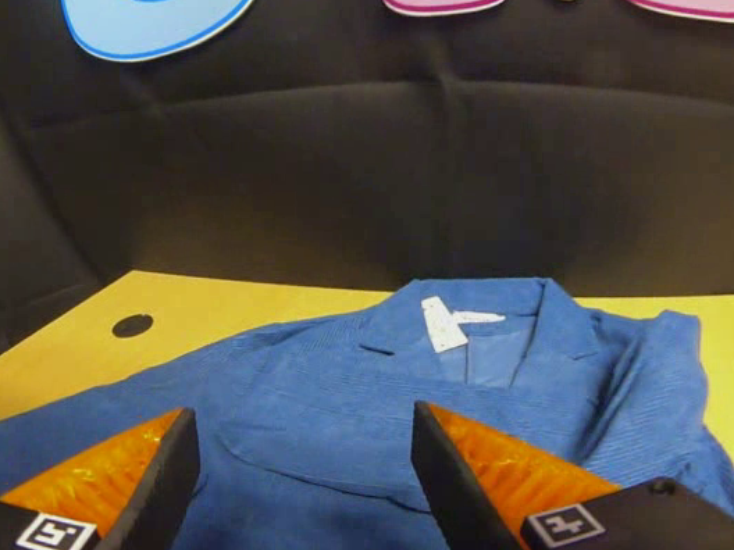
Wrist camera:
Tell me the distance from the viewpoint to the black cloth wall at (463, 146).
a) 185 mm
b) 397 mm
b
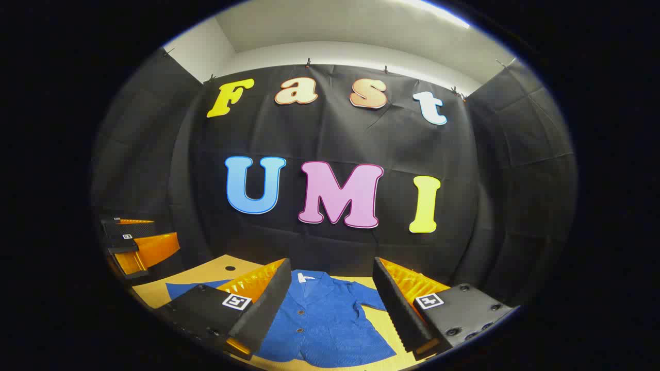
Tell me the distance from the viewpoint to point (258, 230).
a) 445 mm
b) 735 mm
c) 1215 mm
b
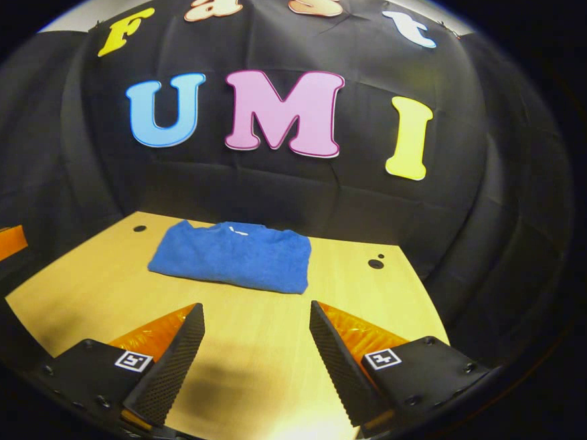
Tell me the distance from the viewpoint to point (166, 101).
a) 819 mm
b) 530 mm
b
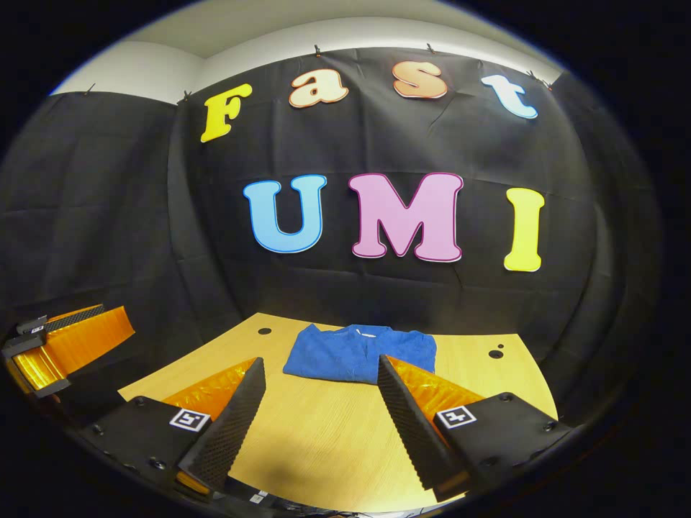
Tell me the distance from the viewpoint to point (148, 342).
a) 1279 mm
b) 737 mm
b
